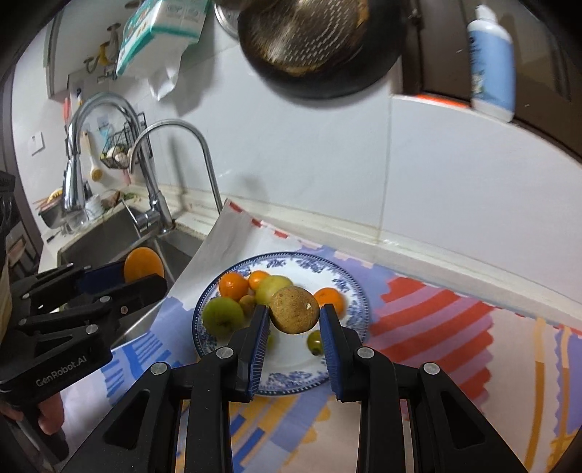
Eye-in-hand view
Operator: Width of the small brownish-yellow round fruit at pixel x=294, y=307 please. (in cm)
Robot: 2.6 centimeters.
Operator: Between the plate at pixel x=291, y=370 and the small brownish-yellow round fruit at pixel x=294, y=307, which is further from where the shot was taken?
Robot: The plate.
Operator: How far is the small brownish-yellow round fruit at pixel x=294, y=307 away from the plate at pixel x=291, y=370? (in cm)
Robot: 13.2 centimeters.
